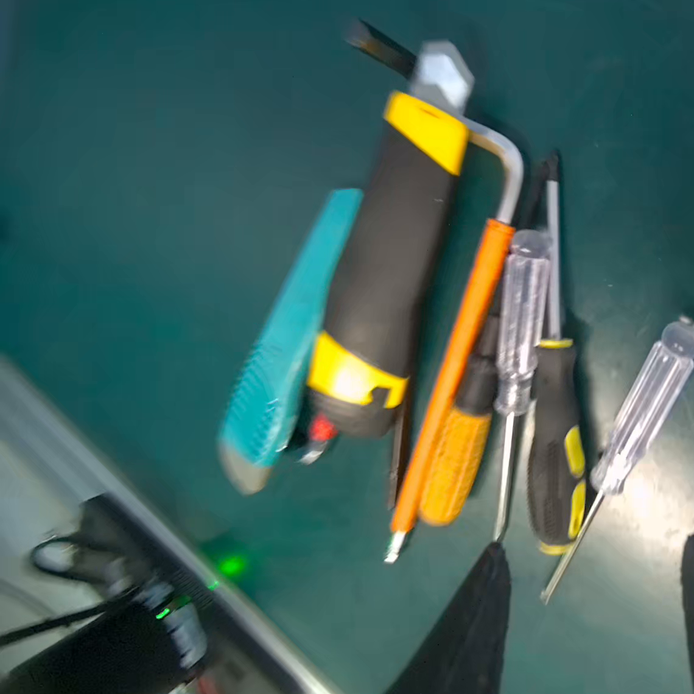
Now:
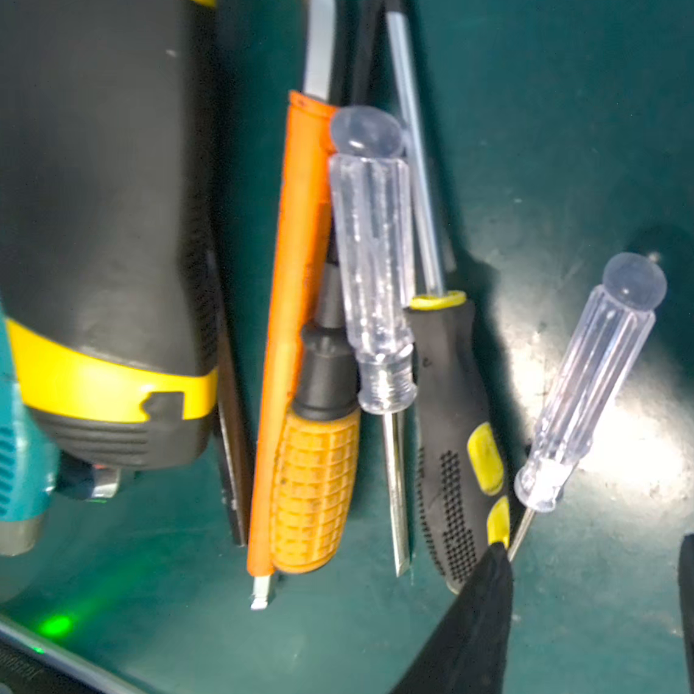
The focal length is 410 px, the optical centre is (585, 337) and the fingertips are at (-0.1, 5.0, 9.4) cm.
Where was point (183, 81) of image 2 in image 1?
[439, 214]
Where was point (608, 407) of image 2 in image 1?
[659, 425]
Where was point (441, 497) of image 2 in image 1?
[544, 472]
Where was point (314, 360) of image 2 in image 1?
[474, 374]
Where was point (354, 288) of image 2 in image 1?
[508, 331]
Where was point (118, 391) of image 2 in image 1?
[360, 382]
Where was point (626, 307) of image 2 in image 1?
[675, 355]
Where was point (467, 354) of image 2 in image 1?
[570, 379]
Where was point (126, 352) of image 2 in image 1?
[373, 358]
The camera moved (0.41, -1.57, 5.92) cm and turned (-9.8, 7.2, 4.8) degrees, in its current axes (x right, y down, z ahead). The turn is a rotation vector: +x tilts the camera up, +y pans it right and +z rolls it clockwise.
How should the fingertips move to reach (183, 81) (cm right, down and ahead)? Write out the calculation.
In image 1: (439, 214)
Lens distortion: small
With the camera's turn undone = (439, 214) rotated by (9.8, -7.2, -4.8) degrees = (350, 139)
Parallax in x = 350 − 183 = 167 px
Pixels from centre = 350 − 585 = -235 px
Depth = (focal length × move right − pixels from centre × move ahead) ÷ parallax = (410 × 0.41 − (-235) × 5.92) ÷ 167 = (168.1 − (-1391.2)) ÷ 167 = 1559.3 ÷ 167 = 9.3 cm
Right of the camera ≈ -9.2 cm
Down from the camera ≈ -5.5 cm
From the fingertips = (right, down, depth) − fingertips = (-9.2, -5.5, 9.3) − (-0.1, 5.0, 9.4) = (-9.1, -10.5, -0.1) cm
Between the fingers? no
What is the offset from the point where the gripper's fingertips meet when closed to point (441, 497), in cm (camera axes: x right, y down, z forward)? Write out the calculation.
In image 1: (544, 472)
Lens distortion: small
With the camera's turn undone = (544, 472) rotated by (9.8, -7.2, -4.8) degrees = (502, 404)
Parallax in y = 404 − 497 = -93 px
Pixels from centre = 404 − 337 = 67 px
Depth = (focal length × move down − pixels from centre × move ahead) ÷ parallax = (410 × (-1.57) − 67 × 5.92) ÷ (-93) = (-643.7 − 396.64) ÷ (-93) = -1040.34 ÷ (-93) = 11.2 cm
Right of the camera ≈ -4.0 cm
Down from the camera ≈ 4.1 cm
From the fingertips = (right, down, depth) − fingertips = (-4.0, 4.1, 11.2) − (-0.1, 5.0, 9.4) = (-3.9, -0.9, 1.8) cm
Between the fingers? no
